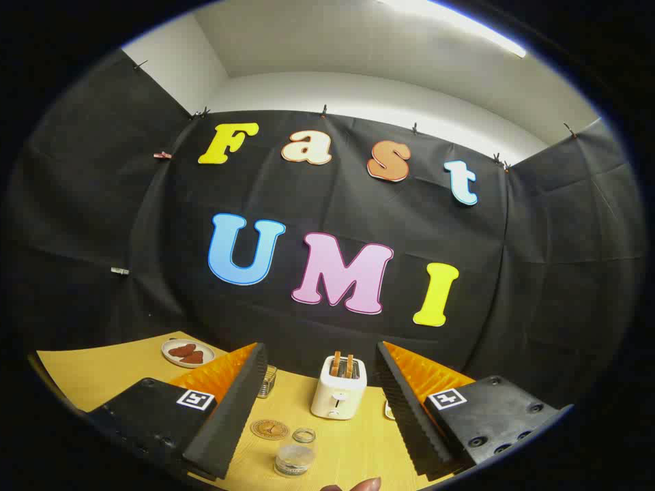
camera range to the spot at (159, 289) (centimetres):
82
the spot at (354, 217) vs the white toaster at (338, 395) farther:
spot at (354, 217)
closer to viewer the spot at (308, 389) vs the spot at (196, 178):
spot at (308, 389)
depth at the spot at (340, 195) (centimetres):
88
